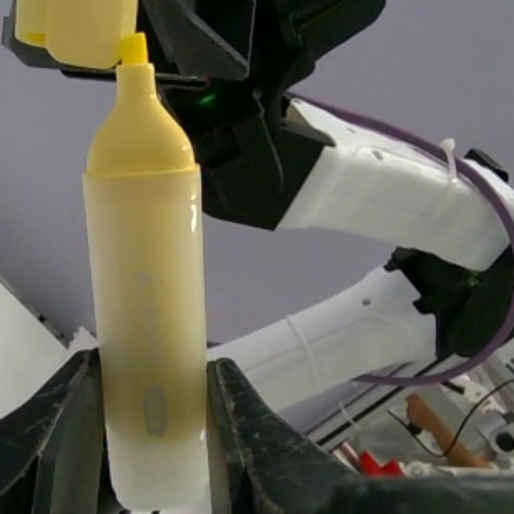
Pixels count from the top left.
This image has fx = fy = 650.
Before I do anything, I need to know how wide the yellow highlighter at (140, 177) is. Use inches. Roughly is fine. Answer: 1 in
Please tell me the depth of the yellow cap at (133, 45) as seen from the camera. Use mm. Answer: 126 mm
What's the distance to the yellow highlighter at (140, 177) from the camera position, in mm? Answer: 130 mm
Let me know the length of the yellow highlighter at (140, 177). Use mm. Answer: 105 mm
